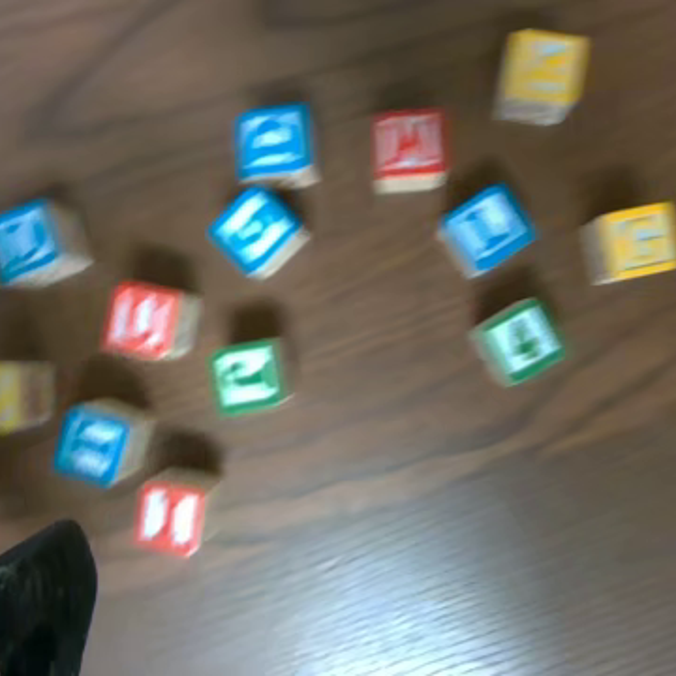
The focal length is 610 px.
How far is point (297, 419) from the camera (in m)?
0.308
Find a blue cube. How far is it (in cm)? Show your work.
Pixel: (487, 231)
Opposite edges: (452, 253), (520, 209)
Span in the image = sqrt((520 - 452)**2 + (253 - 209)**2) = 81 px
Real span ~ 3.6 cm
Distance = focal length * real span / span in the image = 610 * 3.6 / 81 = 27.1 cm
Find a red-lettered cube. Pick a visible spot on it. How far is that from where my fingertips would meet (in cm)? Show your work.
Where the fingertips would meet: at (378, 558), depth ~ 9.5 cm
Red-lettered cube: at (408, 130), depth ~ 27.5 cm
Forward = object depth - fingertip depth = 27.5 - 9.5 = 18.0 cm
Right of the fingertips ~ 1.3 cm
Down from the fingertips ~ -12.7 cm
Total distance = sqrt(forward**2 + right**2 + down**2) = sqrt(18.0**2 + 1.3**2 + (-12.7)**2) = 22.1 cm
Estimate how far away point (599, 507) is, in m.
0.301
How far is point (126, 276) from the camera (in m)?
0.312
